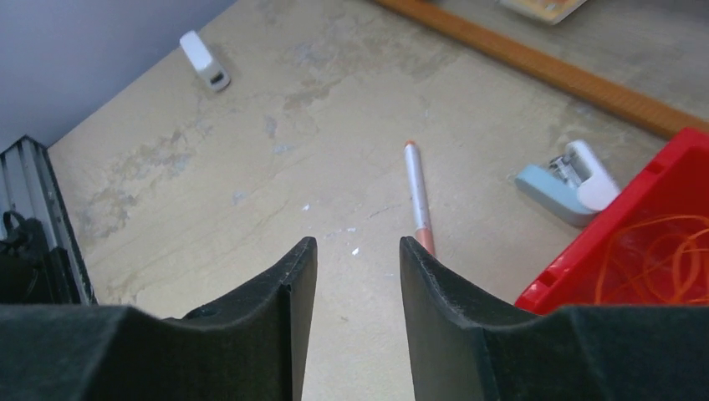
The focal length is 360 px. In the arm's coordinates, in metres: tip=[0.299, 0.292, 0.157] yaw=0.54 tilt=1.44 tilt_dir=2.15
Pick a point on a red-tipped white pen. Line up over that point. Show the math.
Red-tipped white pen: pixel (420, 200)
Where the gripper would land: (418, 325)
Error right in the image ≈ 0.011 m
Error up in the image ≈ 0.101 m
Image right, in the arm's axes = (cos(yaw), sin(yaw)) = (cos(0.54), sin(0.54)) = (0.858, 0.514)
Image up, in the arm's axes = (-sin(yaw), cos(yaw)) = (-0.514, 0.858)
Move = error right * image right + error up * image up = 0.011 * (0.858, 0.514) + 0.101 * (-0.514, 0.858) = (-0.042, 0.092) m
Target = tip + move = (0.299, 0.292) + (-0.042, 0.092) = (0.257, 0.384) m
Length of the move = sqrt((-0.042)^2 + 0.092^2) = 0.101 m
Lined up already (within 0.02 m)? 0.101 >= 0.02, so no
